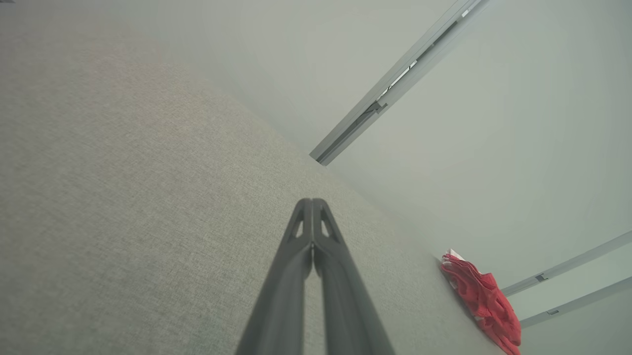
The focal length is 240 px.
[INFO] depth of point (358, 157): 0.756 metres.
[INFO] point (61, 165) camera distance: 0.154 metres.
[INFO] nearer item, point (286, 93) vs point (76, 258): Point (76, 258).
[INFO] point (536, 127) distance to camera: 0.650 metres.
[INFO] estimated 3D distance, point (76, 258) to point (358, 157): 0.693 metres.
